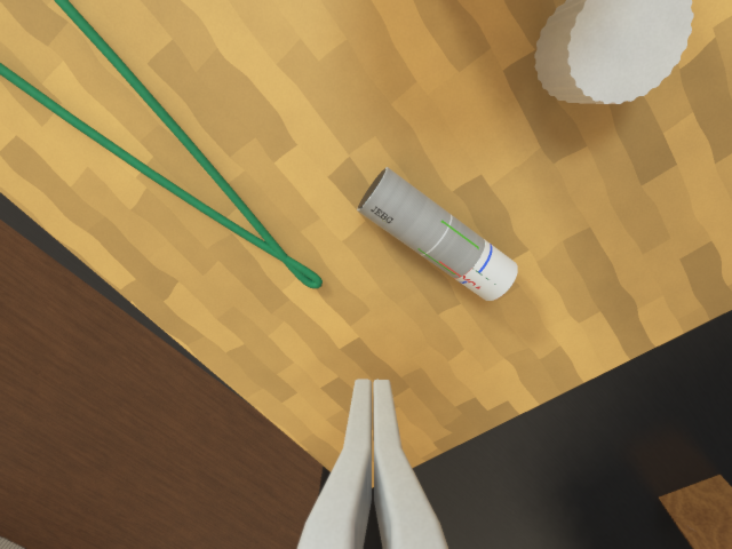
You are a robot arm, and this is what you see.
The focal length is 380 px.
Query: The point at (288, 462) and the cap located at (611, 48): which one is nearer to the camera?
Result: cap located at (611, 48)
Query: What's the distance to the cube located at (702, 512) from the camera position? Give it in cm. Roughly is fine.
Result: 22
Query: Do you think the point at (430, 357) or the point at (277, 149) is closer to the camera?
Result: point at (277, 149)
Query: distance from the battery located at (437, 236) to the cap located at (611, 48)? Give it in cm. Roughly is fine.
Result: 8
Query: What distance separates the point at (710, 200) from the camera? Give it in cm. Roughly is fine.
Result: 16
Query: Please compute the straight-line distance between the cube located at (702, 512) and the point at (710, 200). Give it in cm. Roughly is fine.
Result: 19
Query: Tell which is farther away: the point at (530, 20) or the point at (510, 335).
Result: point at (510, 335)
